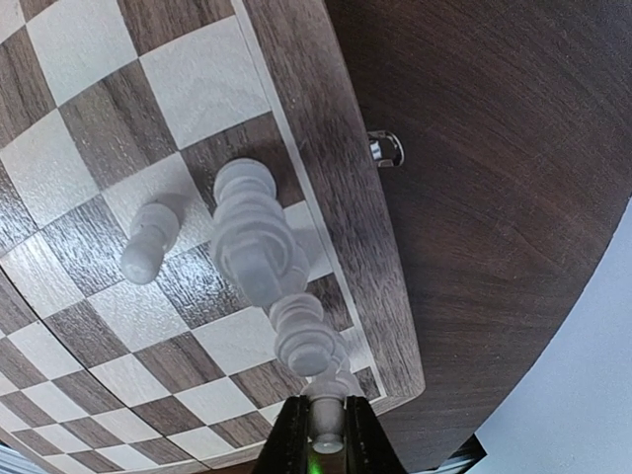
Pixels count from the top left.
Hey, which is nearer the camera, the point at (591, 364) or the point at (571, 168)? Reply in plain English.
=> The point at (571, 168) is in front.
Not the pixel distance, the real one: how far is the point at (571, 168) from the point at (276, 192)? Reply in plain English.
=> Somewhere around 18.2 cm.
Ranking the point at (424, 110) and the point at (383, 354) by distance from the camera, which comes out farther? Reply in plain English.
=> the point at (383, 354)
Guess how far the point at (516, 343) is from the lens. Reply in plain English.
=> It's roughly 23.0 cm from the lens.
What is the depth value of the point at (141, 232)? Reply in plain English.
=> 8.2 cm, roughly.
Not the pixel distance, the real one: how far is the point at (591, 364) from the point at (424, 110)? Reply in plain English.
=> approx 31.0 cm
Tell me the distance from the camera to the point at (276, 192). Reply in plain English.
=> Depth: 10.3 cm.
